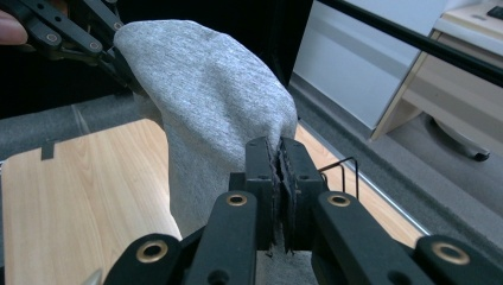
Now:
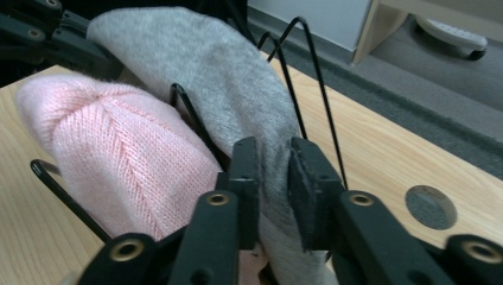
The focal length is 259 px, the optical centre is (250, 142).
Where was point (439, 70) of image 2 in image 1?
[445, 163]
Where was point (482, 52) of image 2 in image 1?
[485, 156]
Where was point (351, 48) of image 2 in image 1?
[372, 126]
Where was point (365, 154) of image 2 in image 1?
hidden
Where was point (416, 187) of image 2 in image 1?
hidden
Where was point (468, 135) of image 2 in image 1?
[462, 228]
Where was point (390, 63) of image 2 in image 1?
[403, 146]
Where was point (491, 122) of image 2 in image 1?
[485, 221]
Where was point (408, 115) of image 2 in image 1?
[411, 197]
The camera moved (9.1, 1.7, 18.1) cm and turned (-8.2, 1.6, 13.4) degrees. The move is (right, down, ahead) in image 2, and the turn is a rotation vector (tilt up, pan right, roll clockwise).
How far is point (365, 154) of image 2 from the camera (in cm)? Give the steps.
Same point in image 1: hidden, so can't triangulate
Depth by eye ~ 30.8 cm
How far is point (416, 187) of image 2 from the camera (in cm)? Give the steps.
Same point in image 1: hidden, so can't triangulate
Depth by eye ~ 28.3 cm
